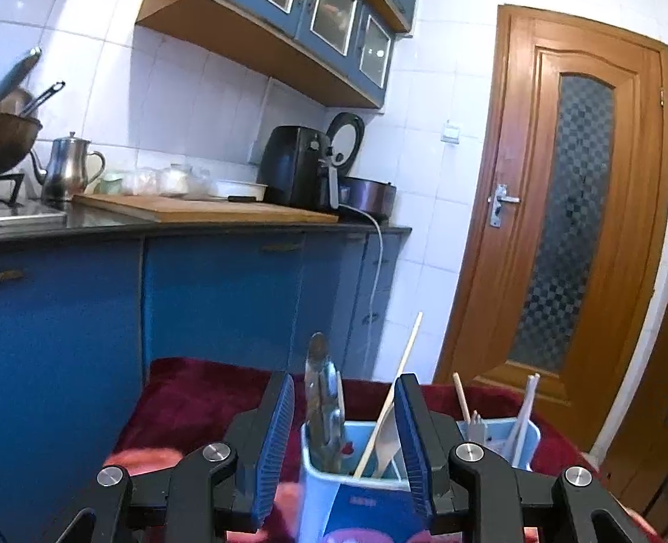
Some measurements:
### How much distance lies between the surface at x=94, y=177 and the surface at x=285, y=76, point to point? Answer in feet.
The distance of the surface at x=94, y=177 from the surface at x=285, y=76 is about 2.8 ft.

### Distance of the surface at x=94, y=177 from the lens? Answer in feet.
The z-distance from the camera to the surface at x=94, y=177 is 2.5 ft.

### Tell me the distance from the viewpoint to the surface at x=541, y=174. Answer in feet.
The depth of the surface at x=541, y=174 is 4.2 ft.

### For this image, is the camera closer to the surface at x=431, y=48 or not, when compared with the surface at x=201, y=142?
No.

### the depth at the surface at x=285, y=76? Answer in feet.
The distance from the camera to the surface at x=285, y=76 is 4.2 ft.

